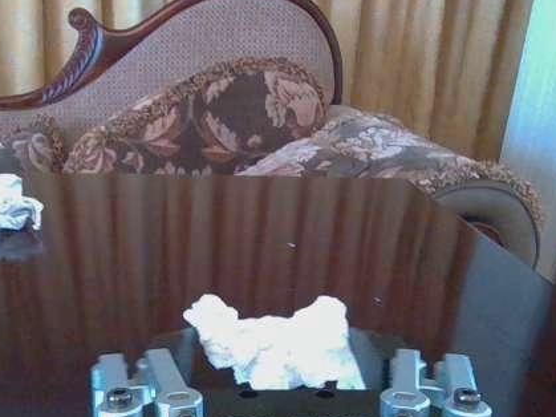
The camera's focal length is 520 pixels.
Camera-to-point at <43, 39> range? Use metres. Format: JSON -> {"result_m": 1.98}
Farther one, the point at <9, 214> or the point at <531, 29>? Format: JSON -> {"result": "point at <531, 29>"}
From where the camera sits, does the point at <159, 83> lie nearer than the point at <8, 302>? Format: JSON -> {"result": false}
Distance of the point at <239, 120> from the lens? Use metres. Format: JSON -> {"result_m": 1.40}
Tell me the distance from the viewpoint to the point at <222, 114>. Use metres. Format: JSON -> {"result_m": 1.39}
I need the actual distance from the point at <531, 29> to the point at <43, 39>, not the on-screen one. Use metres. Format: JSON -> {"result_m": 1.81}
